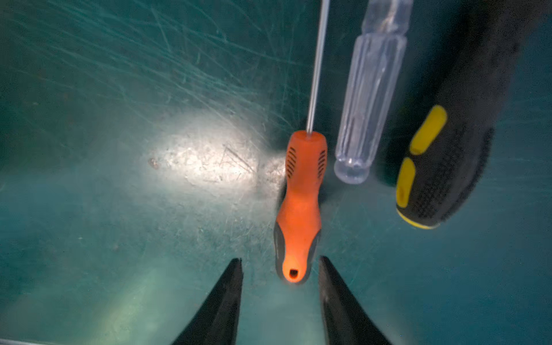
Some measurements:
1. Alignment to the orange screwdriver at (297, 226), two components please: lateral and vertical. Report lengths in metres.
0.011m to the right, 0.021m up
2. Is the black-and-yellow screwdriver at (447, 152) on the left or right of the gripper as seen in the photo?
right
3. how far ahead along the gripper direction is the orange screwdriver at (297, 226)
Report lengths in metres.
0.011m
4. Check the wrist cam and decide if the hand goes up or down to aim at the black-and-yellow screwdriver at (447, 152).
up
